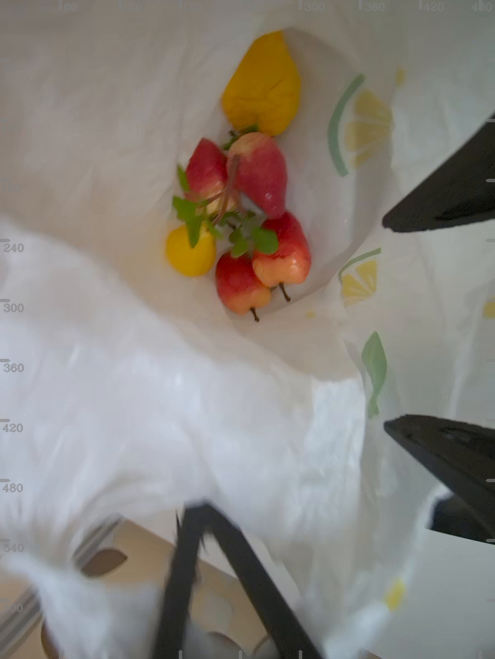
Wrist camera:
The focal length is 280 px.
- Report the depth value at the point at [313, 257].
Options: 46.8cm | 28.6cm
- 28.6cm
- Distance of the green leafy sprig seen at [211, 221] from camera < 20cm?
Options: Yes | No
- No
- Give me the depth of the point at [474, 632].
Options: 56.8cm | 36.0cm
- 36.0cm
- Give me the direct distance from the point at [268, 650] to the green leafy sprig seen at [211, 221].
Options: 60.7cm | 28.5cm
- 28.5cm
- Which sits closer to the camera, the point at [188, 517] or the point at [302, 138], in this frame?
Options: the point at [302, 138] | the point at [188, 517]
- the point at [188, 517]
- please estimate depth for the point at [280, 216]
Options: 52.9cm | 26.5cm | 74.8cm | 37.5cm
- 26.5cm
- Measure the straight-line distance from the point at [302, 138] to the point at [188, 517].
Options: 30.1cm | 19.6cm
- 30.1cm
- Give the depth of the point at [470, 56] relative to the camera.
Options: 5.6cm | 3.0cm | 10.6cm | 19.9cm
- 19.9cm
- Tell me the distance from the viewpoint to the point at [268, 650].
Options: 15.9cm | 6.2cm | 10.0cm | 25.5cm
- 10.0cm
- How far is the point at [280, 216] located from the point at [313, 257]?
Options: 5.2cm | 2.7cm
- 5.2cm
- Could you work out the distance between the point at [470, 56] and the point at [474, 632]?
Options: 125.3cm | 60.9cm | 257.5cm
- 60.9cm
